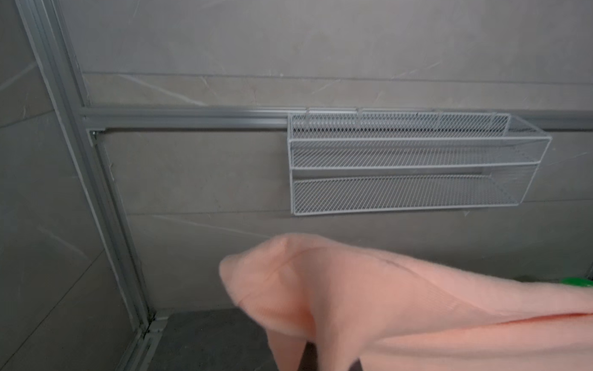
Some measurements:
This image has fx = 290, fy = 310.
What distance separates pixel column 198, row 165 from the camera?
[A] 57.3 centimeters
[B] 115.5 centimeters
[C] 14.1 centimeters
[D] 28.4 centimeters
[A]
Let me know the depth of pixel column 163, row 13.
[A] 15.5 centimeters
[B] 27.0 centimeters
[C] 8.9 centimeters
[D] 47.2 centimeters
[D]
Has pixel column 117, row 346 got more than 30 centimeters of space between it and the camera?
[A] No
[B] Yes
[B]
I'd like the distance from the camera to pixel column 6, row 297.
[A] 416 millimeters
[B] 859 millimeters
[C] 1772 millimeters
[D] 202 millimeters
[A]
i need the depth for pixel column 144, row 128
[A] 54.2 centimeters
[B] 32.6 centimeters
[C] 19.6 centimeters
[A]
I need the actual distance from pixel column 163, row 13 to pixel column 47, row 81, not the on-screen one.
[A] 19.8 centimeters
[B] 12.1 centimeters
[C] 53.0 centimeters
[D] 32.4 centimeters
[A]
